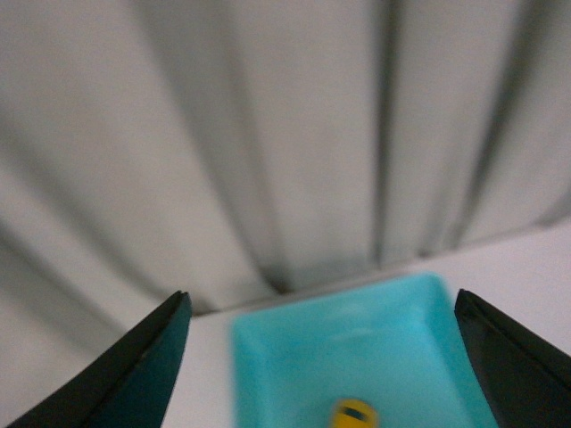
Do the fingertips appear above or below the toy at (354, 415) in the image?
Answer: Above.
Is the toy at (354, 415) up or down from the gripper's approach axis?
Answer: Down.
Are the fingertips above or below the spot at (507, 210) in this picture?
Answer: Below.
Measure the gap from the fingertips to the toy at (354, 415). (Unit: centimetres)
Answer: 35.4 centimeters.
